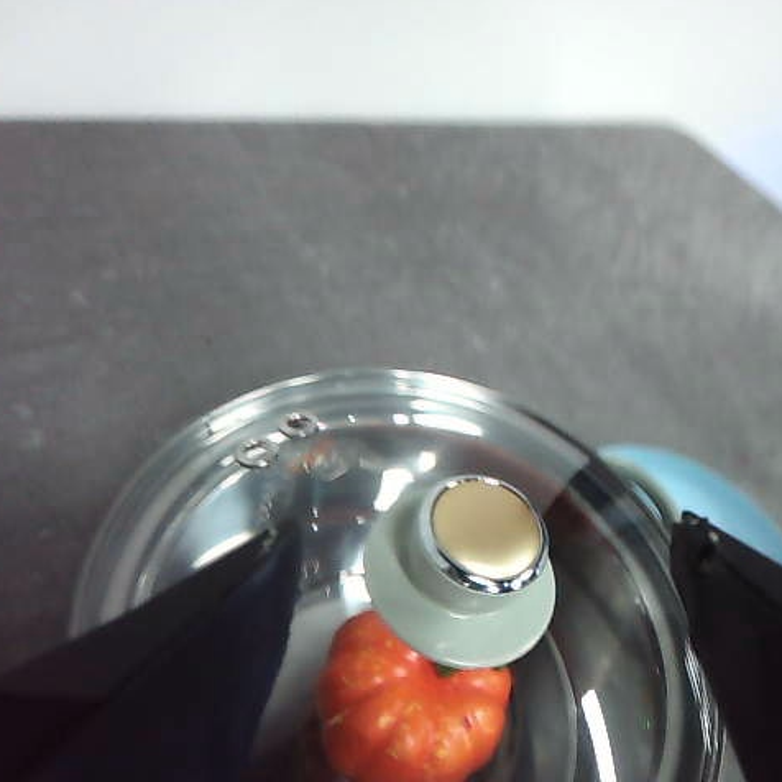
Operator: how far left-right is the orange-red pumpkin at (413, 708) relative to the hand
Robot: Left 3.0cm
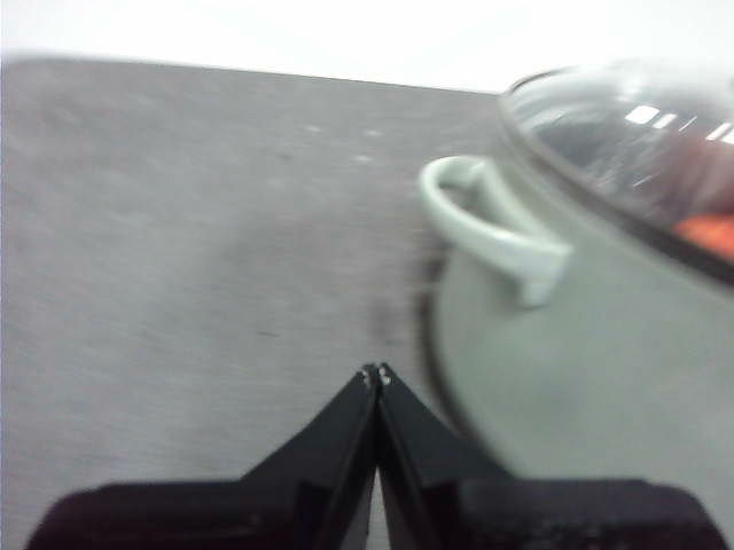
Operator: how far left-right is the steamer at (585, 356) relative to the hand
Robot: Right 7.2cm
